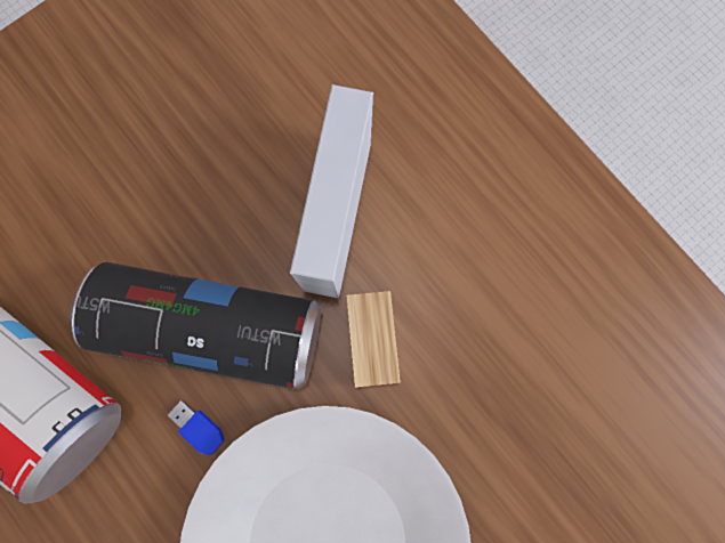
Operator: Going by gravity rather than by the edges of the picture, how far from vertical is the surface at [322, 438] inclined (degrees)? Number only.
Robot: 60
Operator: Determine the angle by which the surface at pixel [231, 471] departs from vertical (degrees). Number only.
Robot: 60
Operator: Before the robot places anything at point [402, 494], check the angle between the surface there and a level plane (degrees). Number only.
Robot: 26
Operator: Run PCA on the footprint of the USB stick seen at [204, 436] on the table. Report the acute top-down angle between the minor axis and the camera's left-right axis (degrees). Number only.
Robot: 51
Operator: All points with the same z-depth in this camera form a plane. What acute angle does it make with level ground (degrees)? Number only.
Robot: 9
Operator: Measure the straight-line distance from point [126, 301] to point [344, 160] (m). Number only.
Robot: 0.14
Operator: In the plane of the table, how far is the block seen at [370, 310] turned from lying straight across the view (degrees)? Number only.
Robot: 84
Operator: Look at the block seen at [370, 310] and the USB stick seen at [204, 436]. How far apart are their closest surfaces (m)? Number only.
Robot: 0.09
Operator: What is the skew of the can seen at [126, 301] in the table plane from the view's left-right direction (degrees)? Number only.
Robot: 11
